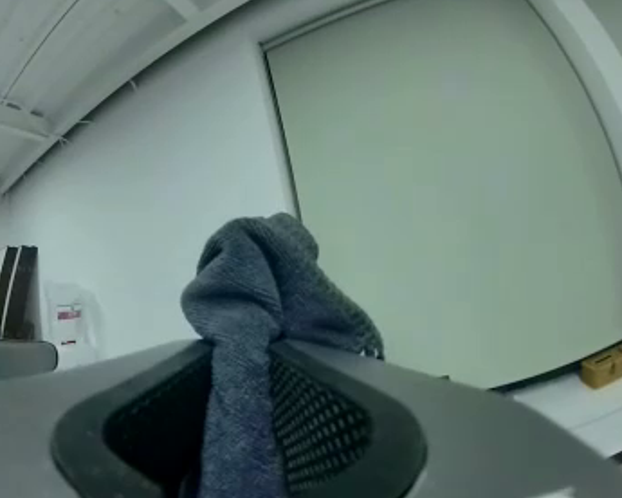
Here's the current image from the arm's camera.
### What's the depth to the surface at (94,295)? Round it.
149 centimetres.

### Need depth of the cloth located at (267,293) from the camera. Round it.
Approximately 10 centimetres.

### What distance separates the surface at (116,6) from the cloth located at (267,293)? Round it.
Best guess: 191 centimetres.

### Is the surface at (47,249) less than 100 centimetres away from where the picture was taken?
No.

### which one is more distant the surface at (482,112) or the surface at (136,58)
That's the surface at (136,58).

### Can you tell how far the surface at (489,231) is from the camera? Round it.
Maybe 107 centimetres.

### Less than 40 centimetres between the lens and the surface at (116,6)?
No.

